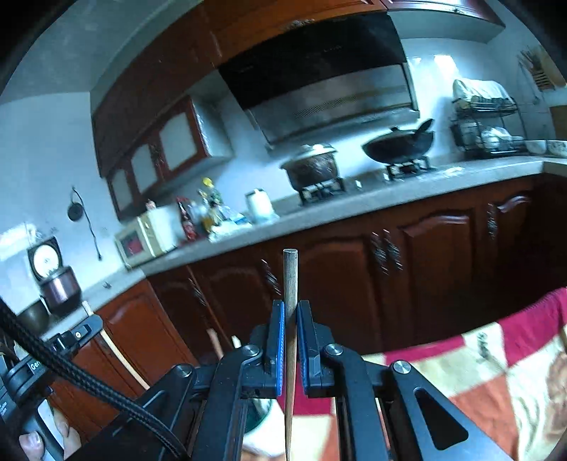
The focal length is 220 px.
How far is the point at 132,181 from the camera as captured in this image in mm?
1223

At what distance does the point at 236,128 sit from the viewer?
1193 millimetres

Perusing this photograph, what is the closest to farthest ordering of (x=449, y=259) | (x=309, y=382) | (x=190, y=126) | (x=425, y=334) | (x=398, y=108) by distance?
(x=309, y=382)
(x=449, y=259)
(x=425, y=334)
(x=398, y=108)
(x=190, y=126)

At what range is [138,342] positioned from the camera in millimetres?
910

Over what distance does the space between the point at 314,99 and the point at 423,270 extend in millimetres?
932

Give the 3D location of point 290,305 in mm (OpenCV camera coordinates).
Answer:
(2, 31, 122)

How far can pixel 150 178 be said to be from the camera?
3.823 ft

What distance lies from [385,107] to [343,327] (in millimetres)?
1090

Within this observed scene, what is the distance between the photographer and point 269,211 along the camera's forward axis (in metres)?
0.93

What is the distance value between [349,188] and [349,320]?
0.54 m

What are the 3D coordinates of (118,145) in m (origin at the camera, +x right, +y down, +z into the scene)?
(-1.148, -0.731, 1.036)

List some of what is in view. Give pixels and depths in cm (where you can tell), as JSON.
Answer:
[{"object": "teal cup", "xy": [258, 411]}, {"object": "black wok", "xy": [400, 145], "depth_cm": 65.5}, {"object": "lidded pot", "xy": [312, 167], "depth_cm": 79.2}, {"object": "range hood", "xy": [326, 89], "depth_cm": 84.8}, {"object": "dish rack", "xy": [486, 121]}]

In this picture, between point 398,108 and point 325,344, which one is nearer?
point 325,344

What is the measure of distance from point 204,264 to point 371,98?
1.15 metres

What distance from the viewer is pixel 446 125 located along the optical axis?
0.82 m

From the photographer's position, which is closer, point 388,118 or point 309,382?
point 309,382

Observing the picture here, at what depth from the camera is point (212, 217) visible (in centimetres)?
112.5

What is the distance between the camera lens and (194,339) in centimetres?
114.7
